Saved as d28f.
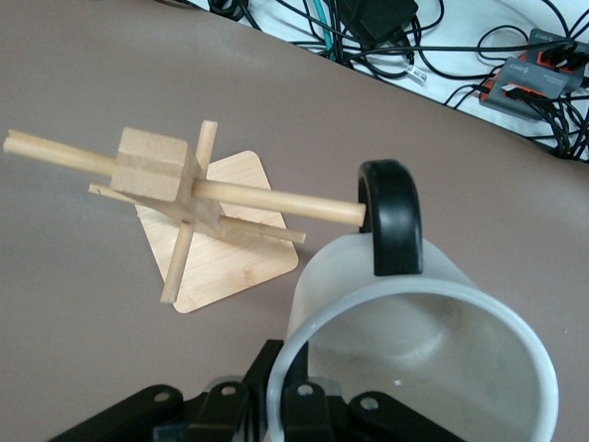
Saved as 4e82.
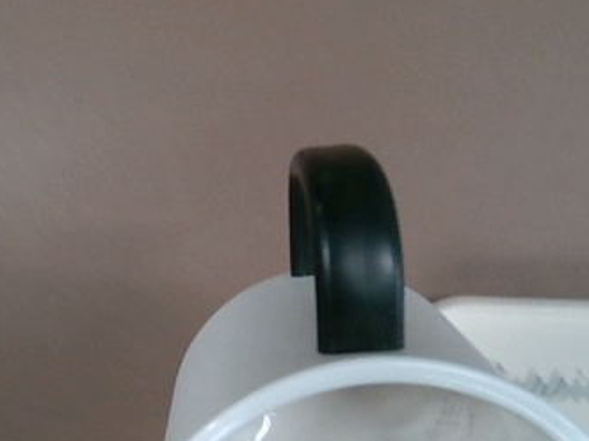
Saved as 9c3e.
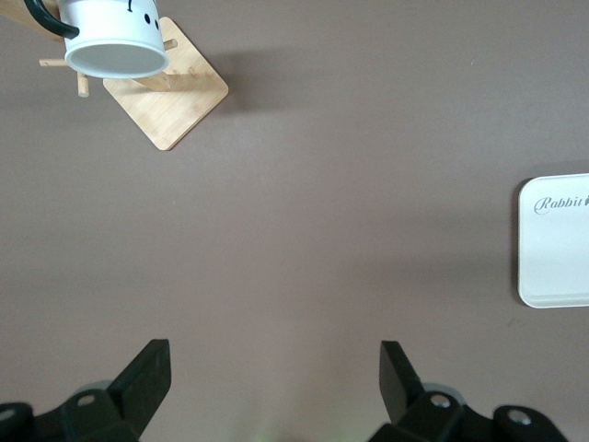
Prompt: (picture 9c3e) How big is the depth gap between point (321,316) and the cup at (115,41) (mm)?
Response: 319 mm

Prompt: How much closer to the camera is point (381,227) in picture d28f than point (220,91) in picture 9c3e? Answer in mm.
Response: 471 mm

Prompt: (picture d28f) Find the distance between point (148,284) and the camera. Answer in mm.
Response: 468 mm

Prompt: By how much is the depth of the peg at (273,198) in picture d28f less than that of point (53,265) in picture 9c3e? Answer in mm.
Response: 495 mm

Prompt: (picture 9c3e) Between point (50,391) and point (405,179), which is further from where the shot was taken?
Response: point (50,391)

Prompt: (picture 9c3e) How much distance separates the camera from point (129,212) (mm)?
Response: 638 mm

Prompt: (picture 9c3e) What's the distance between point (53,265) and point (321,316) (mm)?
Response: 507 mm

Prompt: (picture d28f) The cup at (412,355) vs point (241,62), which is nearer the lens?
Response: the cup at (412,355)

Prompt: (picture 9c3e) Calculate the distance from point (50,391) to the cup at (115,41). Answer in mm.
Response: 705 mm

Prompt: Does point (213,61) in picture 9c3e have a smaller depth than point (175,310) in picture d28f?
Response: no

